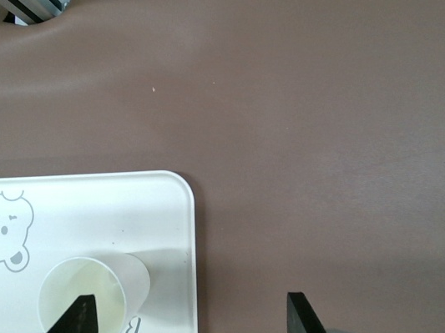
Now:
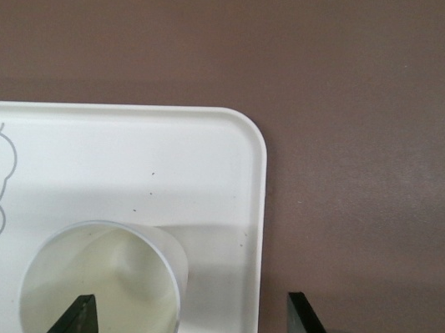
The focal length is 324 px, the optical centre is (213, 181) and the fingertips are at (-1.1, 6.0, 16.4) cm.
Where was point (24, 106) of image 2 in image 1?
[36, 179]
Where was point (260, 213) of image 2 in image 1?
[192, 239]
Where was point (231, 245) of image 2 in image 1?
[179, 262]
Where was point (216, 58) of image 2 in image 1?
[160, 134]
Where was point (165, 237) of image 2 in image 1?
[133, 260]
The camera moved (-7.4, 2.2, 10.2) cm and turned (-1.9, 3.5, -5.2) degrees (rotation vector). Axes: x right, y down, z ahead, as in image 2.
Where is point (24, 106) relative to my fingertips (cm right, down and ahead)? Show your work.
In image 1: (36, 179)
Lens distortion: small
Corrected for the turn = (36, 179) rotated by (1.9, -3.5, 5.2) degrees = (11, 150)
Shift in y = 150 − 106 = 44 px
Pixels from centre = 150 − 181 = -31 px
Depth = (focal length × move down − pixels from centre × move ahead) / shift = (324 × 2.2 − (-31) × 10.2) / 44 = (712.8 − (-316.2)) / 44 = 1029 / 44 = 23.4 cm
Right of the camera ≈ -13.8 cm
Down from the camera ≈ -5.5 cm
From the fingertips = (right, down, depth) − fingertips = (-13.8, -5.5, 23.4) − (-1.1, 6.0, 16.4) = (-12.7, -11.5, 7.0) cm
If I closed now, would that point be between the fingertips? no
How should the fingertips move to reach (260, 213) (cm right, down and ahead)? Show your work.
In image 1: (192, 239)
Lens distortion: small
Corrected for the turn = (192, 239) rotated by (1.9, -3.5, 5.2) degrees = (168, 225)
Shift in x = 168 − 260 = -92 px
Pixels from centre = 168 − 213 = -45 px
Depth = (focal length × move right − pixels from centre × move ahead) / shift = (324 × (-7.4) − (-45) × 10.2) / (-92) = (-2397.6 − (-459)) / (-92) = -1938.6 / (-92) = 21.1 cm
Right of the camera = (x − centre x) × depth / focal length = (260 − 213) × 21.1 / 324 = 3.1 cm
Down from the camera = (y − centre y) × depth / focal length = (213 − 181) × 21.1 / 324 = 2.1 cm
From the fingertips = (right, down, depth) − fingertips = (3.1, 2.1, 21.1) − (-1.1, 6.0, 16.4) = (4.2, -3.9, 4.7) cm
If I closed now, would that point be between the fingertips? no
